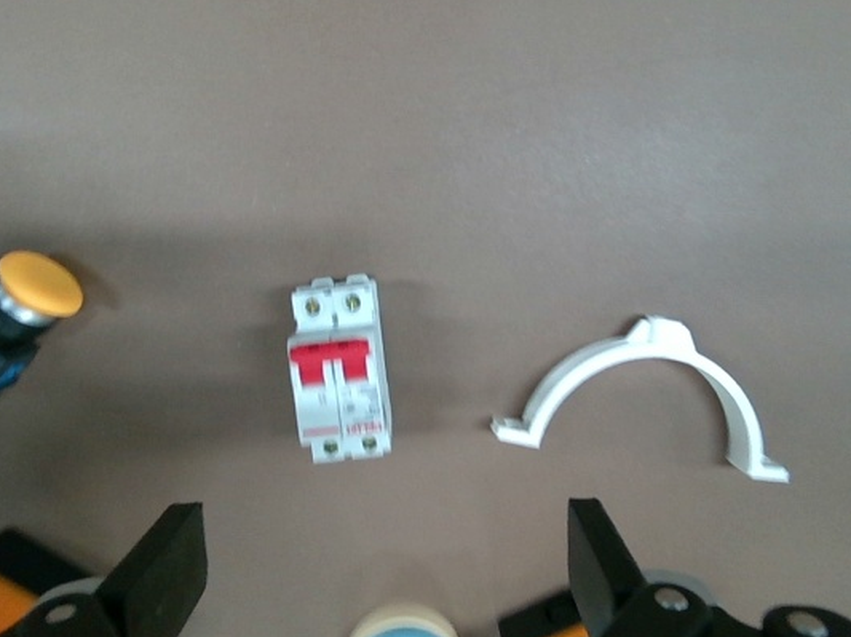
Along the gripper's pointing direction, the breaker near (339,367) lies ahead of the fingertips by 8.2 cm.
